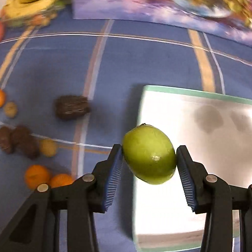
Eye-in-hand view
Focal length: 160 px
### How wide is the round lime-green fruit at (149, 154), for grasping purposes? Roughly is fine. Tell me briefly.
My estimate is 4cm.

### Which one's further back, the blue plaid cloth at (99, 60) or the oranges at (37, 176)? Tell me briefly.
Looks like the blue plaid cloth.

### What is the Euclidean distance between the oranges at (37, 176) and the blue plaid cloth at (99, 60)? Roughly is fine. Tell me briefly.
22cm

